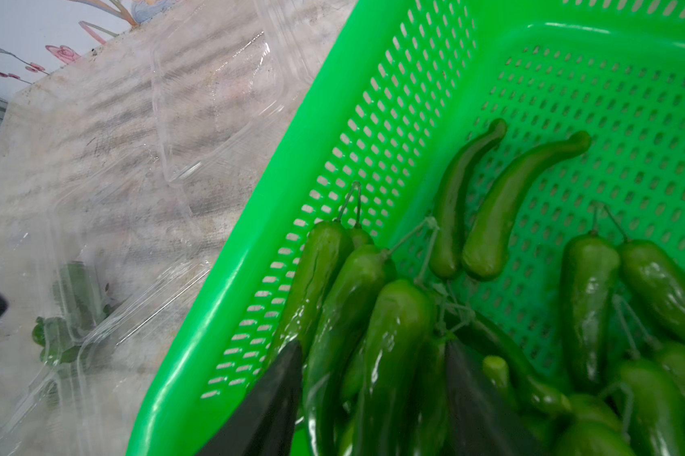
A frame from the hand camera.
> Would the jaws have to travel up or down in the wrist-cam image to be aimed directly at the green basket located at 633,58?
up
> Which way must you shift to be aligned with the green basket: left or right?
right
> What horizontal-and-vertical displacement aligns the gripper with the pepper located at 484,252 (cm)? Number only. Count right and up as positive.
+5.3, +1.1
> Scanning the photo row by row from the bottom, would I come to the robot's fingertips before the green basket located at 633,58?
yes
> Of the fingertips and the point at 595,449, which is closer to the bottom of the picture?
the point at 595,449
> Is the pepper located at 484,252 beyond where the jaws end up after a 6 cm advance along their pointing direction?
no
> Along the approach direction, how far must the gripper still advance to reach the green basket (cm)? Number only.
12.1
